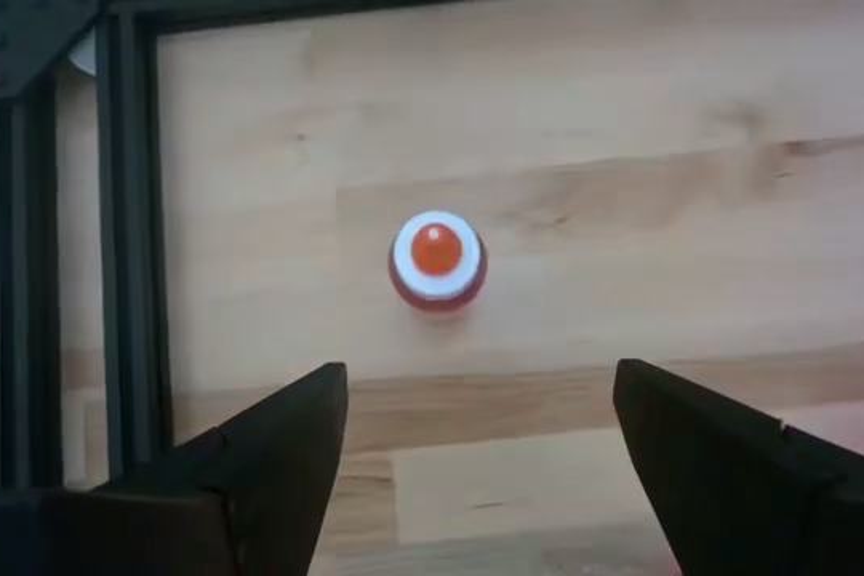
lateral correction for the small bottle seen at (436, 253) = left
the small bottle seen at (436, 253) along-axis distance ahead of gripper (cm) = 5.5
